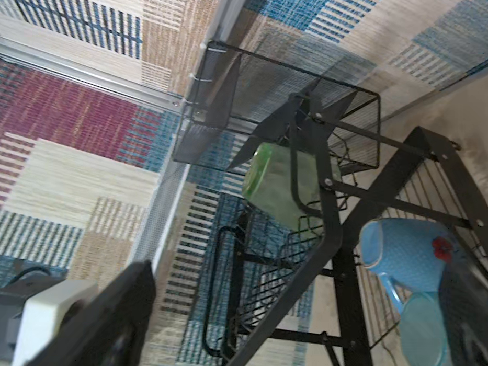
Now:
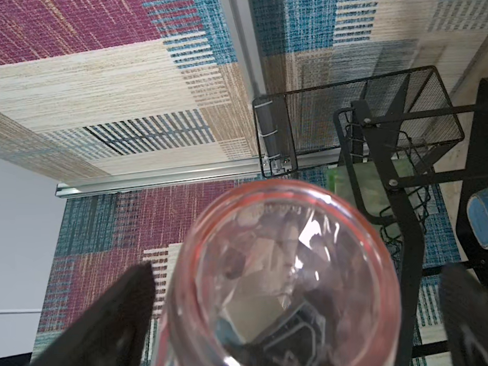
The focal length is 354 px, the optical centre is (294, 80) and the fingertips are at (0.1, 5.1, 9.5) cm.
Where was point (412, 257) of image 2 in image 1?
[322, 252]
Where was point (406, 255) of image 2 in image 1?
[319, 248]
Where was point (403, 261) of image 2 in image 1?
[313, 252]
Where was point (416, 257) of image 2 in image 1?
[324, 253]
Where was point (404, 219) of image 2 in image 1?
[328, 218]
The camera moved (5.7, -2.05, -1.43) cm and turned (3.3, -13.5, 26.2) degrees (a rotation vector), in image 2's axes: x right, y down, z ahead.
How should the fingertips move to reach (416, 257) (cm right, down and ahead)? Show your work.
Same point in image 1: (324, 253)
Lens distortion: small
With the camera's turn undone = (324, 253) rotated by (-3.3, 13.5, -26.2) degrees = (499, 238)
Disparity in x = 499 − 416 = 83 px
Pixels from centre = 499 − 294 = 205 px
Depth = (focal length × move right − pixels from centre × move ahead) / disparity = (354 × 5.7 − 205 × (-1.43)) / 83 = (2017.8 − (-293.15)) / 83 = 2310.95 / 83 = 27.8 cm
Right of the camera ≈ 9.6 cm
Down from the camera ≈ 13.0 cm
Offset = (right, down, depth) − fingertips = (9.6, 13.0, 27.8) − (0.1, 5.1, 9.5) = (9.5, 7.9, 18.3) cm
Between the fingers? no
